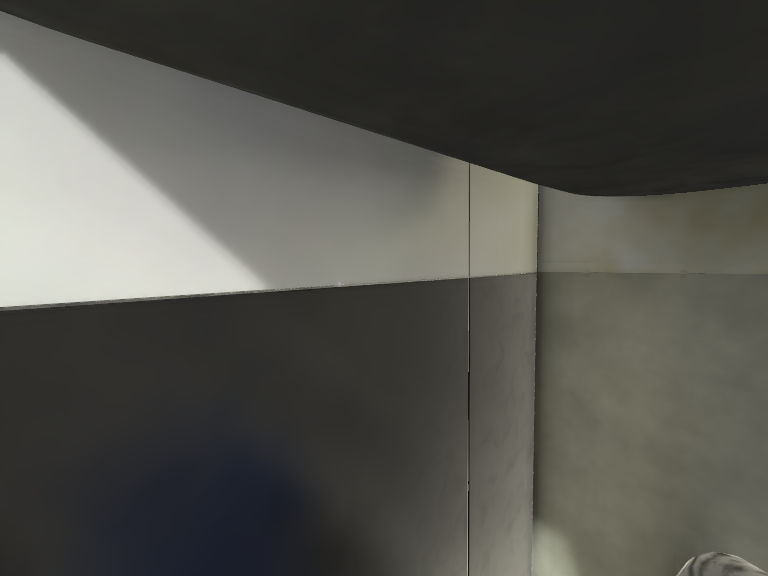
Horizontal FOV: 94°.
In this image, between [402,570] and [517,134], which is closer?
[517,134]

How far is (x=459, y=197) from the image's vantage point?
32.2 cm

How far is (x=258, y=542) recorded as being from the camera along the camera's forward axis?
204mm

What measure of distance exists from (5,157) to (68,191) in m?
0.019

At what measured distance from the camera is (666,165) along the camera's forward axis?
17.2 cm

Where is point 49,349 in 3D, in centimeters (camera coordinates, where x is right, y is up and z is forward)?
(-13.1, -2.4, 14.0)

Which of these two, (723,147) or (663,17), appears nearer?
(663,17)

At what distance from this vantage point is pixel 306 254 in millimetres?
217

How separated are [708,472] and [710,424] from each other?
0.152 ft

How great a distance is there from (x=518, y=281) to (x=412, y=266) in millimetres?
180

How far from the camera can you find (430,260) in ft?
0.977

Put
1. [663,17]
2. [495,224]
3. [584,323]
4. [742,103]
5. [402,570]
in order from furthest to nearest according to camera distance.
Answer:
1. [584,323]
2. [495,224]
3. [402,570]
4. [742,103]
5. [663,17]

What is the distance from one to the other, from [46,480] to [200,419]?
0.187 feet

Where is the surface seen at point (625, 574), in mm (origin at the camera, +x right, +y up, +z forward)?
(263, -312, 389)

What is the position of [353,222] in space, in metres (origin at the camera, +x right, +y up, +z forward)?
(-0.021, 0.044, 0.240)

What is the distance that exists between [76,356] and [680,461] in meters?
0.483

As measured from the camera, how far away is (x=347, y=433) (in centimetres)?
24.5

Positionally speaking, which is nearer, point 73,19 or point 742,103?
point 73,19

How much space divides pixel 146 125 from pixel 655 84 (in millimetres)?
188

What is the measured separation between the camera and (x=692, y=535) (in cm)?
34.5

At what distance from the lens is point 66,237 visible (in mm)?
142

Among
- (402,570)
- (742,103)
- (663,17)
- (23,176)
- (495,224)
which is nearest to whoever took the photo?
(663,17)

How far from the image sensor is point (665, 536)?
0.361 metres
